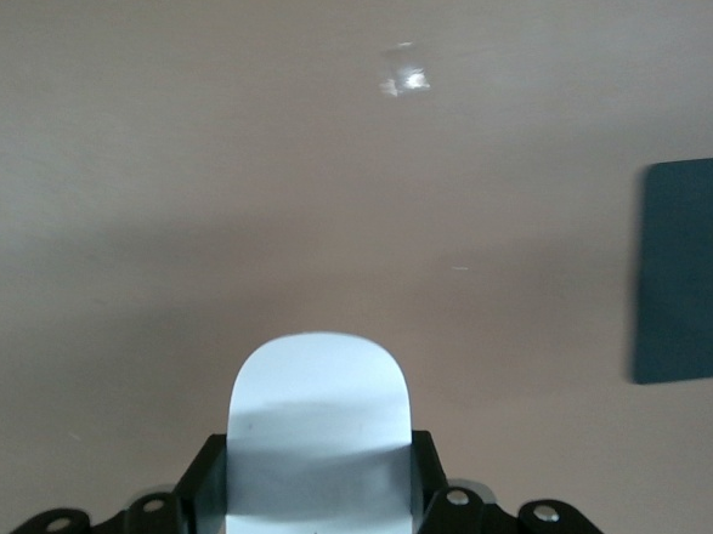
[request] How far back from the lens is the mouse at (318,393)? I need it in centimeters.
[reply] 15.1 cm, roughly.
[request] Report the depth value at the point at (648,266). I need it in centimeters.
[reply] The point at (648,266) sits about 32.9 cm away.
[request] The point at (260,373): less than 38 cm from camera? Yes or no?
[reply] yes
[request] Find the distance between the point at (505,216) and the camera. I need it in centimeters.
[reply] Around 31.6 cm.
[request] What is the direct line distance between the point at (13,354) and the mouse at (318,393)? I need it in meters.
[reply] ~0.288 m
